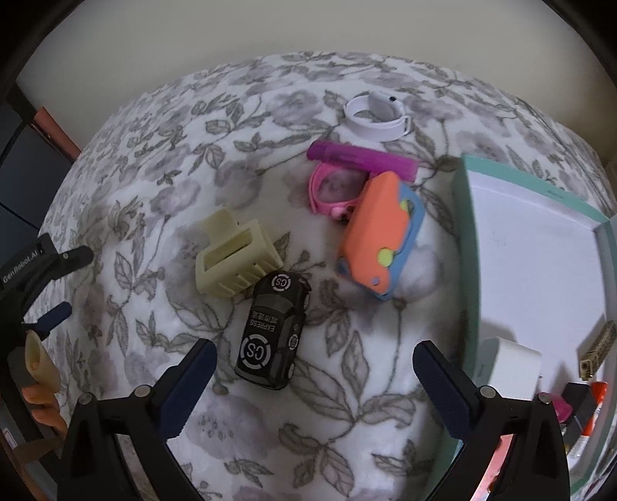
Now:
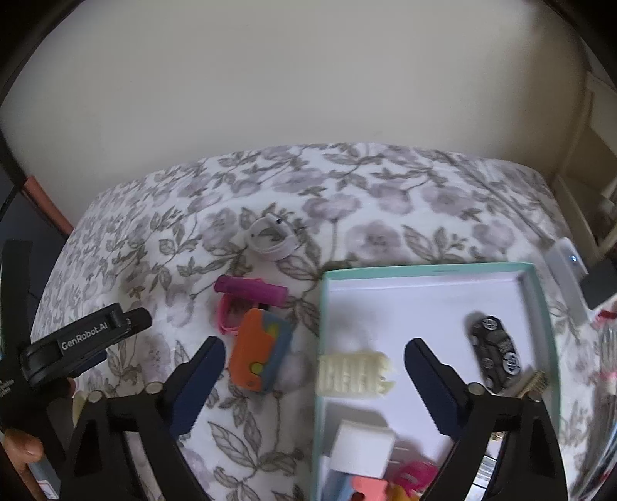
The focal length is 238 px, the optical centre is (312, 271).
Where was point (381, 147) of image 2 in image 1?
[467, 77]
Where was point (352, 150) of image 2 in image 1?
[440, 71]
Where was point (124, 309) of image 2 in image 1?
[145, 200]
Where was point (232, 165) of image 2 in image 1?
[301, 60]
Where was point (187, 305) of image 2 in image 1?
[251, 182]
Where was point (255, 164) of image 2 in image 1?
[331, 61]
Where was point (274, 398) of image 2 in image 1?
[394, 309]
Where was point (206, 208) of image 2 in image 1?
[273, 90]
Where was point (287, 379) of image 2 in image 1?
[412, 282]
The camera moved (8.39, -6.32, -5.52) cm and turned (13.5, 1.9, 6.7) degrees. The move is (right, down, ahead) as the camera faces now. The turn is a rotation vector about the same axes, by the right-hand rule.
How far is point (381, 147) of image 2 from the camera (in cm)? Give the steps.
Match in image 1: (467, 77)
Lens distortion: too large to triangulate
Estimated depth ≈ 33.9 cm
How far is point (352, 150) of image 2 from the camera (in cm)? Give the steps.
Match in image 1: (440, 71)
Lens distortion: too large to triangulate
Estimated depth ≈ 34.5 cm
